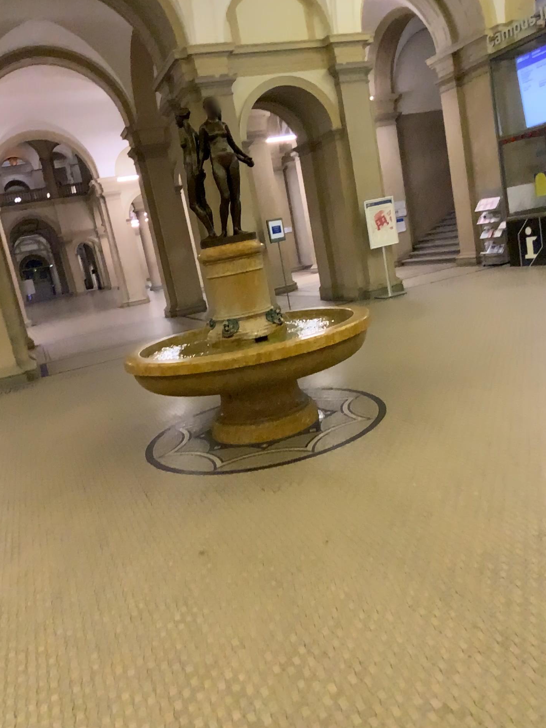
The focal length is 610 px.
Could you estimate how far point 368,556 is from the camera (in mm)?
2754

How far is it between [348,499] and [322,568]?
700 mm

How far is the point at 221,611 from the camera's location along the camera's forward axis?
2544 millimetres

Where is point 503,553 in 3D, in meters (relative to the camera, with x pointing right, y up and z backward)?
(0.97, -0.80, -2.58)

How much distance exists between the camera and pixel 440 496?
10.5 ft

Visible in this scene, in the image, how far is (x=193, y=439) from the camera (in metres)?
4.81

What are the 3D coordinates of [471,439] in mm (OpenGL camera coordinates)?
(1266, -477, -3891)

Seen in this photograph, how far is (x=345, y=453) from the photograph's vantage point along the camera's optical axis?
4.08 meters

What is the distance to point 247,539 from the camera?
312 cm

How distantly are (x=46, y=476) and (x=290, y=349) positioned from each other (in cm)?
217

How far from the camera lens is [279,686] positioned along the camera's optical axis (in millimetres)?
2076

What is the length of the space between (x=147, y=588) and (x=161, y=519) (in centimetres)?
74

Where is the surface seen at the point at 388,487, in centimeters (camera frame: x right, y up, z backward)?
(65, -69, -343)

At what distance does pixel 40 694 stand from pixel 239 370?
2.16m

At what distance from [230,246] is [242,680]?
312cm

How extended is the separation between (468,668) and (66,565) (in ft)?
6.90

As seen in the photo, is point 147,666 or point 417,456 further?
point 417,456

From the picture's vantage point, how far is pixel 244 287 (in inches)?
181

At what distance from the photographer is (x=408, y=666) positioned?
205cm
